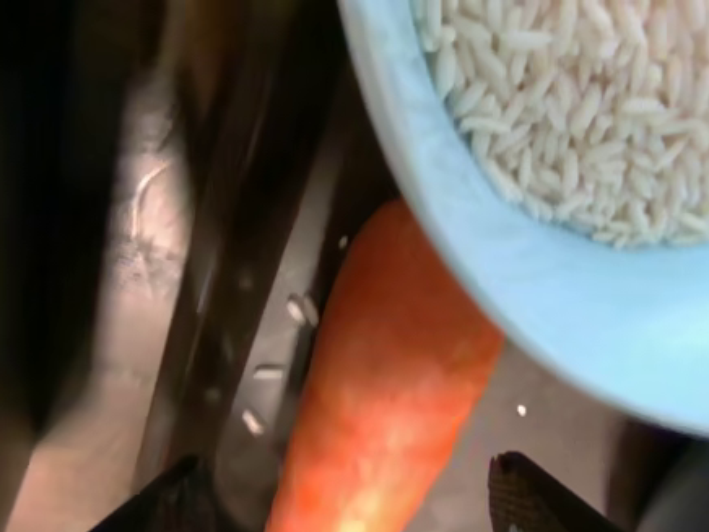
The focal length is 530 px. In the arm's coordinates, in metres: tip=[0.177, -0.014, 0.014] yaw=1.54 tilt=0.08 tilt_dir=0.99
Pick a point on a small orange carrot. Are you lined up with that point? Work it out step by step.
Small orange carrot: at (381, 405)
Spot straight below the gripper: (346, 480)
Offset right in the image ≈ 0.004 m
Offset up in the image ≈ 0.020 m
Image right, in the arm's axes = (cos(yaw), sin(yaw)) = (cos(1.54), sin(1.54)) = (0.031, 1.000)
Image up, in the arm's axes = (-sin(yaw), cos(yaw)) = (-1.000, 0.031)
Move = offset right × image right + offset up × image up = 0.004 × (0.031, 1.000) + 0.020 × (-1.000, 0.031) = (-0.020, 0.005) m
Goal = tip + move = (0.177, -0.014) + (-0.020, 0.005) = (0.157, -0.009) m
Distance to move = √((-0.020)² + 0.005²) = 0.021 m
Lined up (within 0.02 m)? 0.021 ≥ 0.02, so no
